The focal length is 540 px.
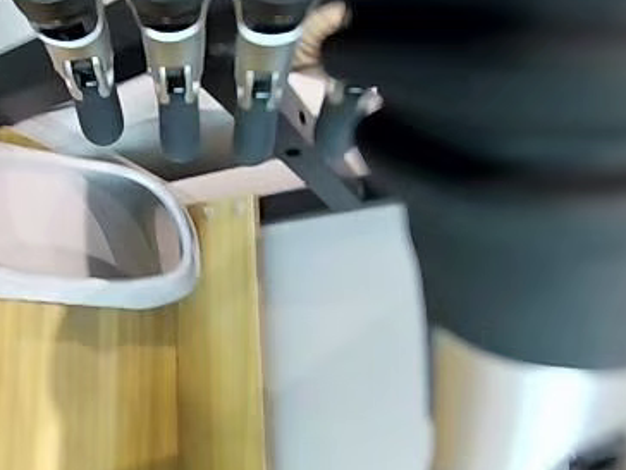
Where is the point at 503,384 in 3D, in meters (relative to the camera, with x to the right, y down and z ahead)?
(0.027, 0.022, 0.081)

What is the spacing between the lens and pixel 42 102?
0.847 feet

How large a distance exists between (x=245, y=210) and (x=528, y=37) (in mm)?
366

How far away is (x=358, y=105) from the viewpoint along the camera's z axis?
13.1 cm

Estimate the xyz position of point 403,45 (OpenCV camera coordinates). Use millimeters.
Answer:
(10, -22, 62)

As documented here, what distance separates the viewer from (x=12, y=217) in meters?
0.27

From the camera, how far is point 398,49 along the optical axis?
63 mm

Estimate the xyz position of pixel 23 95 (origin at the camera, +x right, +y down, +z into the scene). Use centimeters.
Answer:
(-14.7, -7.1, 25.5)

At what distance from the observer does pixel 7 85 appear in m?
0.26

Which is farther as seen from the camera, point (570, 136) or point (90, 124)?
point (90, 124)

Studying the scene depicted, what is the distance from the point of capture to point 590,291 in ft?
0.22

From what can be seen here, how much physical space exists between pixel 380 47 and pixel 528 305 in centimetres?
3.8

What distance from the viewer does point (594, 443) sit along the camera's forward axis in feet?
0.27

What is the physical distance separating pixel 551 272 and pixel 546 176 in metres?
0.01

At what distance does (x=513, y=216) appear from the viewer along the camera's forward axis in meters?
0.07

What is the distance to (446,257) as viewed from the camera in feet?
0.25

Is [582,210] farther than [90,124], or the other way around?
[90,124]

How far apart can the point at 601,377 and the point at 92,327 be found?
1.046 feet

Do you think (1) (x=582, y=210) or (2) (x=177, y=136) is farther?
(2) (x=177, y=136)

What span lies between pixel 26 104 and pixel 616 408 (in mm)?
277

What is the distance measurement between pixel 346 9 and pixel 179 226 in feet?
1.00
